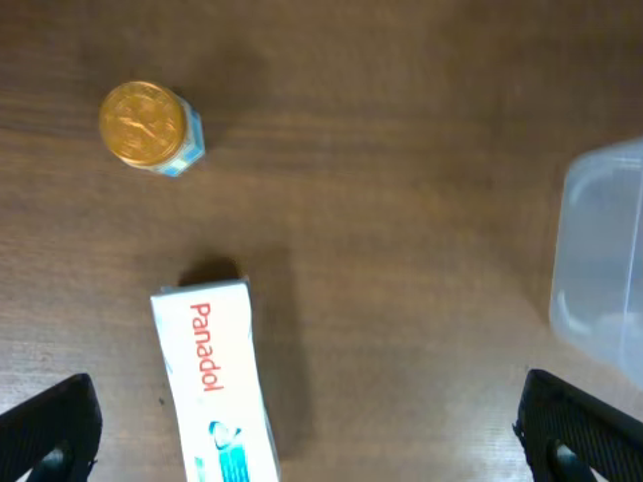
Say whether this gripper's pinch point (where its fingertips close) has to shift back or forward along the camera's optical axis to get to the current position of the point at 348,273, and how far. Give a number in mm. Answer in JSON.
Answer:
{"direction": "forward", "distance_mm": 165}

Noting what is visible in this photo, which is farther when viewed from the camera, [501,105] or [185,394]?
[501,105]

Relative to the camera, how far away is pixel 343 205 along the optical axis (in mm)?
258

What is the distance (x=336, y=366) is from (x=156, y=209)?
142 mm

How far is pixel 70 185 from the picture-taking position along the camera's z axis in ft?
0.815

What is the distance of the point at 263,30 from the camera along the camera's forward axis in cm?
25.0

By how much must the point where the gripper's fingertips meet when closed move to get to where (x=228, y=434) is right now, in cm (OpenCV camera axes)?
(-4.7, 6.9, 13.5)

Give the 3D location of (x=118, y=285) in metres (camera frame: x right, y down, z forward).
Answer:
(-0.120, 0.026, 0.253)

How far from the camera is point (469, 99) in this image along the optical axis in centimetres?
25.8

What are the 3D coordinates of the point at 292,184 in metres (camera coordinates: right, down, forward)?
(-0.017, -0.033, 0.256)

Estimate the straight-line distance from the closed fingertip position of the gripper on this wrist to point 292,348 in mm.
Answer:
170

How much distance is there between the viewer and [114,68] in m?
0.246

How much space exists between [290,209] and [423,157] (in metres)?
0.085

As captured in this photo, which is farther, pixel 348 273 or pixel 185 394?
pixel 348 273

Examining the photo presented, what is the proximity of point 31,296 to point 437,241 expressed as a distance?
243mm

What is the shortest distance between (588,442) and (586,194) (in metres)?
0.232

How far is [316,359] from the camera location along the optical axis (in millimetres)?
263

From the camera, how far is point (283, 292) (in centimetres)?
25.9

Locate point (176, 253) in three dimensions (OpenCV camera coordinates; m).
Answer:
(-0.086, 0.008, 0.254)

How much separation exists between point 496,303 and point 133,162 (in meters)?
0.218

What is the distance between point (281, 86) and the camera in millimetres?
252

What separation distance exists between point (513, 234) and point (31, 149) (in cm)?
28.9

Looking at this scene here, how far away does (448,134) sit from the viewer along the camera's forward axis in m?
0.259

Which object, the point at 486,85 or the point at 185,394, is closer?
the point at 185,394

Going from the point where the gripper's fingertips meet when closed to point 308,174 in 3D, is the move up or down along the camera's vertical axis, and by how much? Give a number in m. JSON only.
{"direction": "up", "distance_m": 0.073}
